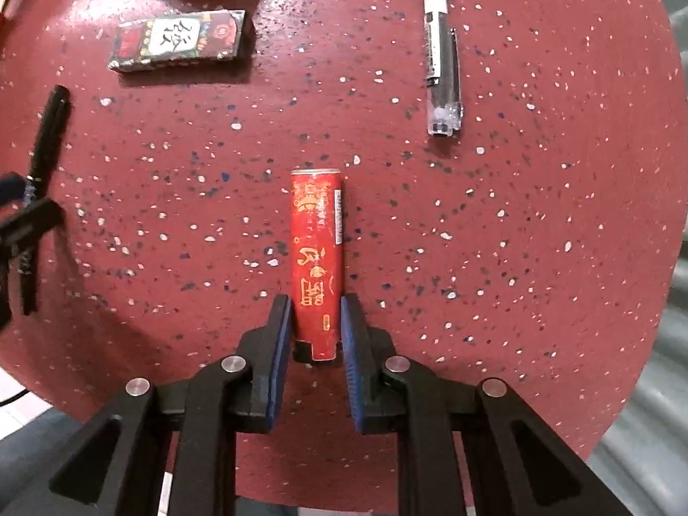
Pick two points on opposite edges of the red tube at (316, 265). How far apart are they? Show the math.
True size ≈ 2.0 cm
Endpoints: (290, 265), (343, 265)
Apparent size = 343 - 290 = 53 px
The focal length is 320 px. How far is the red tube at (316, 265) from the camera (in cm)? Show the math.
Distance = focal length × true size / apparent size = 320 × 2.0 / 53 = 12.1 cm
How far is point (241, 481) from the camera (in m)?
0.15
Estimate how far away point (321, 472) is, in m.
0.14
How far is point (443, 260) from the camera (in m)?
0.13
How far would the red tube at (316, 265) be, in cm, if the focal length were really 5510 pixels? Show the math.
Distance = focal length × true size / apparent size = 5510 × 2.0 / 53 = 207.9 cm
